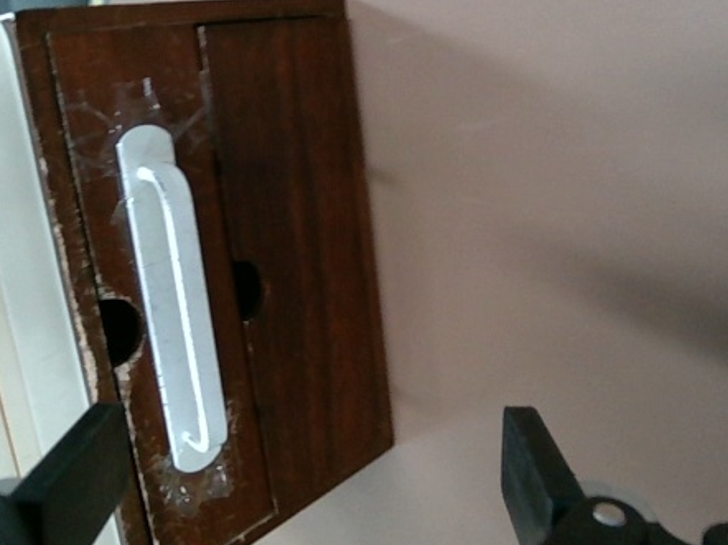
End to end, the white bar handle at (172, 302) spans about 208 mm.
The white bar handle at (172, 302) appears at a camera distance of 354 mm.
